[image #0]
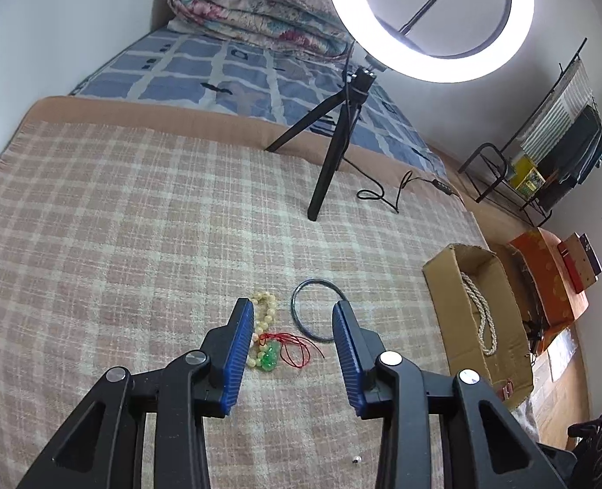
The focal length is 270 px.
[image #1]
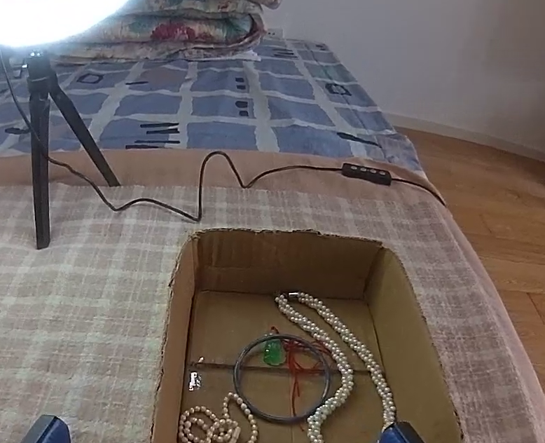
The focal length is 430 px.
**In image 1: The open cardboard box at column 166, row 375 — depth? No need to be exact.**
0.24 m

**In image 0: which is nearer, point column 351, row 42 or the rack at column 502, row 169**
point column 351, row 42

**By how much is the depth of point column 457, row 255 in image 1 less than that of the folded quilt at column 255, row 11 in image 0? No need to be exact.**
0.20 m

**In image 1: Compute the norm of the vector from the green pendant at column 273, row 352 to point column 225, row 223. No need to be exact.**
0.18 m

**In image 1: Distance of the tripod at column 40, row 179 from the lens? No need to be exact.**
0.40 m

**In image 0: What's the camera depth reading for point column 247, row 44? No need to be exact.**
0.76 m

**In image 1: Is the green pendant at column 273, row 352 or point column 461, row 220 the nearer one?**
the green pendant at column 273, row 352

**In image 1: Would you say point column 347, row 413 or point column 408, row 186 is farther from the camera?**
point column 408, row 186

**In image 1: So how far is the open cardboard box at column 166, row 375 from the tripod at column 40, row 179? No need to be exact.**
0.28 m

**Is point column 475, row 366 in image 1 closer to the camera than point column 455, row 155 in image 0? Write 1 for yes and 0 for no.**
1

